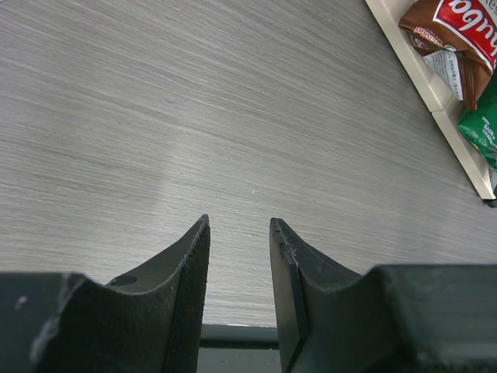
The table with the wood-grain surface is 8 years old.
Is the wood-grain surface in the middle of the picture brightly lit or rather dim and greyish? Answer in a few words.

Rather dim and greyish

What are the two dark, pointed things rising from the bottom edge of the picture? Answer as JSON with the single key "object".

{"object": "gripper fingers"}

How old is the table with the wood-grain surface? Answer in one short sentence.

The table is 8 years old.

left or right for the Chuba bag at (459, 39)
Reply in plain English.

The side of the gripper that the Chuba bag at (459, 39) is on is the right.

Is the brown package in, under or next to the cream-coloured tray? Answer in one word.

In

